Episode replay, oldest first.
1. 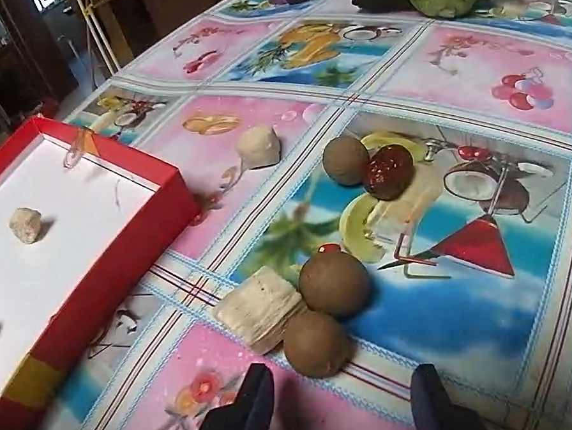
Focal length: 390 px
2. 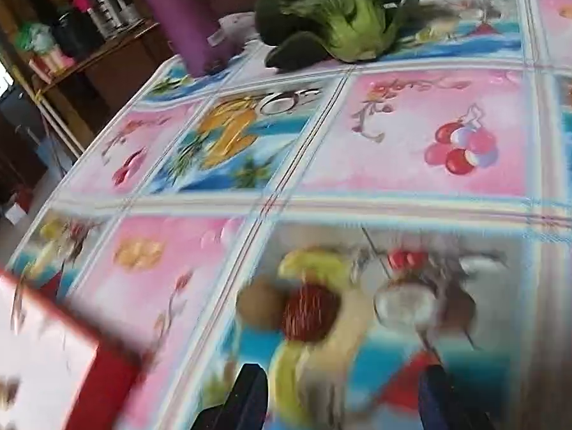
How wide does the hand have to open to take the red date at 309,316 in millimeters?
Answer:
roughly 21mm
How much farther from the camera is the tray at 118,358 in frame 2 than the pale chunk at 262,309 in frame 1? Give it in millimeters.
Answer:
36mm
